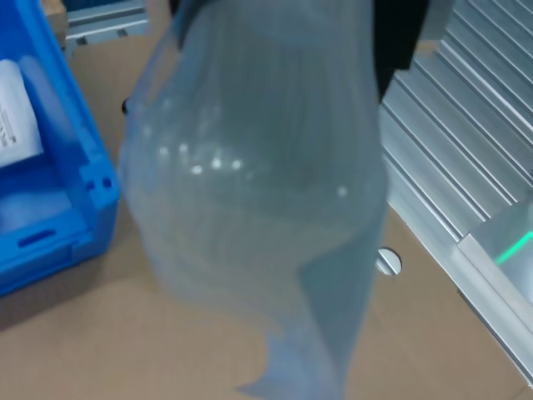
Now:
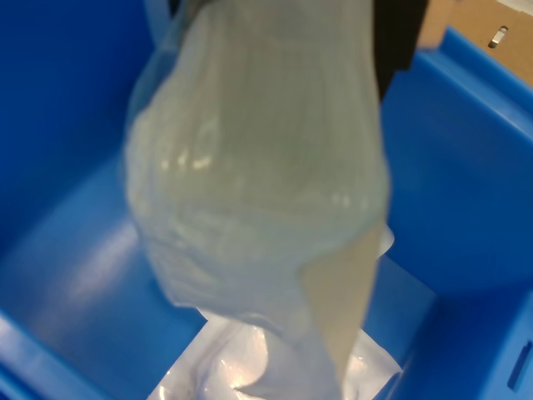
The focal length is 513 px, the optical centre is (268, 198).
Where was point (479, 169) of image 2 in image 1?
[53, 110]
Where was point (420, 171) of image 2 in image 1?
[45, 110]
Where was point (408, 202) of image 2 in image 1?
[52, 136]
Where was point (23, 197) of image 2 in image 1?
out of view
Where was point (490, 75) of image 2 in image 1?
[50, 49]
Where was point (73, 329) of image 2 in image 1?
out of view
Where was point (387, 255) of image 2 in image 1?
[64, 186]
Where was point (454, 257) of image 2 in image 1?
[72, 185]
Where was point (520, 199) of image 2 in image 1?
[65, 134]
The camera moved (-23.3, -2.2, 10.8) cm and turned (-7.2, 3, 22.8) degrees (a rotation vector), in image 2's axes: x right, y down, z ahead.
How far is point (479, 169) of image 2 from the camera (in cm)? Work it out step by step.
Same point in image 1: (53, 110)
Lens distortion: small
Corrected for the turn = (53, 110) rotated by (7.2, -3, -22.8) degrees = (-14, 142)
Parallax in x = -14 - 479 = -493 px
Pixels from centre = -14 - 268 = -282 px
Depth = (focal length × move right - pixels from centre × move ahead) / parallax = (513 × (-23.3) - (-282) × 10.8) / (-493) = (-11952.9 - (-3045.6)) / (-493) = -8907.3 / (-493) = 18.1 cm
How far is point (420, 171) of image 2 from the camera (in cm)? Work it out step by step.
Same point in image 1: (45, 110)
Lens distortion: small
Corrected for the turn = (45, 110) rotated by (7.2, -3, -22.8) degrees = (-22, 145)
Parallax in x = -22 - 420 = -442 px
Pixels from centre = -22 - 268 = -290 px
Depth = (focal length × move right - pixels from centre × move ahead) / parallax = (513 × (-23.3) - (-290) × 10.8) / (-442) = (-11952.9 - (-3132)) / (-442) = -8820.9 / (-442) = 20.0 cm
